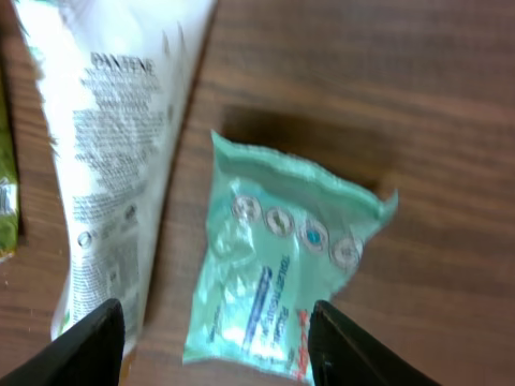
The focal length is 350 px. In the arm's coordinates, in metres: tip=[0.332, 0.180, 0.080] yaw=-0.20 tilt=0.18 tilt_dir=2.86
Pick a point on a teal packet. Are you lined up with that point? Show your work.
Teal packet: at (293, 221)
Going straight down, the gripper lands at: (237, 225)
Gap right in the image ≈ 0.023 m
Gap up in the image ≈ 0.003 m
Image right, in the arm's axes = (cos(yaw), sin(yaw)) = (cos(-0.20), sin(-0.20)) = (0.980, -0.199)
Image up, in the arm's axes = (-sin(yaw), cos(yaw)) = (0.199, 0.980)
Move = gap right × image right + gap up × image up = 0.023 × (0.980, -0.199) + 0.003 × (0.199, 0.980) = (0.023, -0.002) m
Target = tip + move = (0.332, 0.180) + (0.023, -0.002) = (0.355, 0.178) m
Length of the move = √(0.023² + (-0.002)²) = 0.023 m
Lined up (within 0.02 m)? 0.023 ≥ 0.02, so no
